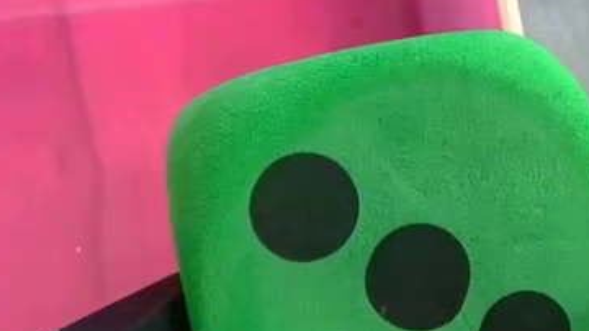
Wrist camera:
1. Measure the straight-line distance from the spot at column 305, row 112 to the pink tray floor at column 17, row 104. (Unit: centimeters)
15.9
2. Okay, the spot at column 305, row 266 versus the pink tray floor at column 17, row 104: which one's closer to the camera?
spot at column 305, row 266
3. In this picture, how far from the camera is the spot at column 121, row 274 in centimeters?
20.0
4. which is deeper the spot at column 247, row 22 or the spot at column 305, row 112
spot at column 247, row 22
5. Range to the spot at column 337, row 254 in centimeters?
8.7
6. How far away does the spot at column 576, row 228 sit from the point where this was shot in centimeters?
8.4
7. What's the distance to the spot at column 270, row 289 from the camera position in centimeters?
8.8
